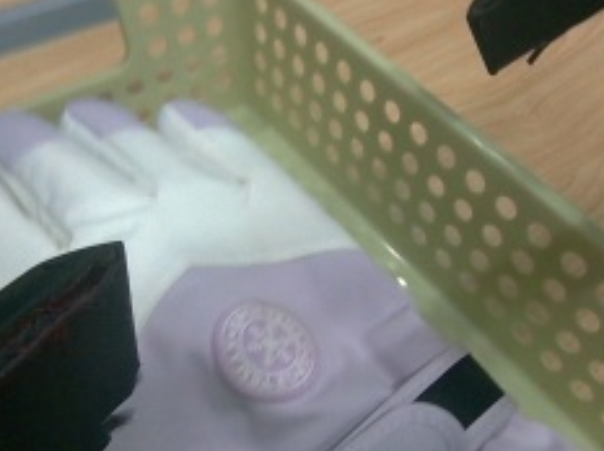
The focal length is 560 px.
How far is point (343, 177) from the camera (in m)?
0.27
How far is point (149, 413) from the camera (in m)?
0.14
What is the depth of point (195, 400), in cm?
14.2
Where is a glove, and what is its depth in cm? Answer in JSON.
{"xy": [325, 436], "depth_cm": 14.4}
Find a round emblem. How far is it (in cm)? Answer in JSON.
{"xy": [263, 346], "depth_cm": 15.2}
